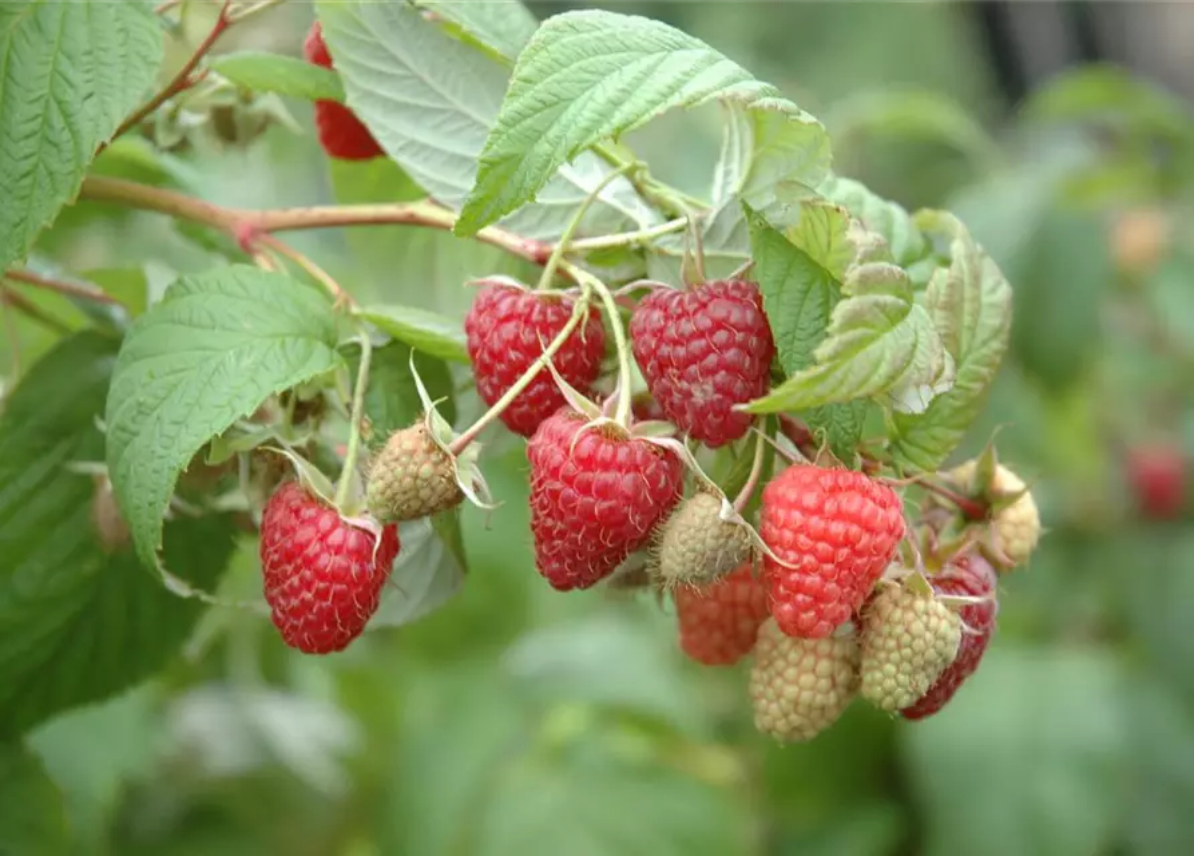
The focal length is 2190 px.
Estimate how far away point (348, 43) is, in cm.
32.4
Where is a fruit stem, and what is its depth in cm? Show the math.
Pixel: (354, 424)
Endpoints: (341, 507), (368, 335)
Size in pixels = √((368 - 341)² + (507 - 335)²) = 174 px
Actual size ≈ 2.4 cm
Distance from the camera = focal length × actual size / size in pixels = 2190 × 2.4 / 174 = 30.2 cm
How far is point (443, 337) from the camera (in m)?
0.313
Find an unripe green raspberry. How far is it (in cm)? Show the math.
Pixel: (905, 645)
Endpoints: (884, 709), (924, 591)
Size in pixels = √((924 - 884)² + (709 - 591)²) = 125 px
Actual size ≈ 1.6 cm
Distance from the camera = focal length × actual size / size in pixels = 2190 × 1.6 / 125 = 28.0 cm
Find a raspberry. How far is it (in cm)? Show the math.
Pixel: (594, 498)
Endpoints: (560, 590), (619, 430)
Size in pixels = √((619 - 560)² + (590 - 430)²) = 171 px
Actual size ≈ 2.2 cm
Distance from the camera = focal length × actual size / size in pixels = 2190 × 2.2 / 171 = 28.2 cm
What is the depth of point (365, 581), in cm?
29.5
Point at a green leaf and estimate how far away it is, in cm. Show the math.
Pixel: (621, 99)
Endpoints: (498, 118), (818, 123)
Size in pixels = √((818 - 498)² + (123 - 118)²) = 320 px
Actual size ≈ 4.0 cm
Distance from the camera = focal length × actual size / size in pixels = 2190 × 4.0 / 320 = 27.4 cm
